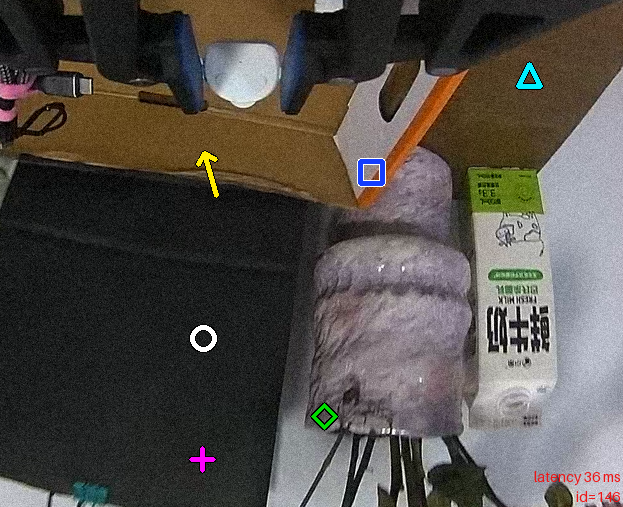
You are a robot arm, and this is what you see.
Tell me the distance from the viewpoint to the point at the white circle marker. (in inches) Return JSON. {"answer_in": 13.2}
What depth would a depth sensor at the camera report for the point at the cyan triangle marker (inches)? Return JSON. {"answer_in": 12.2}
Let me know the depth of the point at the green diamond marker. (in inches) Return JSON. {"answer_in": 13.1}
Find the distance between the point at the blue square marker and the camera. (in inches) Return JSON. {"answer_in": 13.4}
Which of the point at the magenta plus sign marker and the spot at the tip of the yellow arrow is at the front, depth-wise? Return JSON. {"answer": "point at the magenta plus sign marker"}
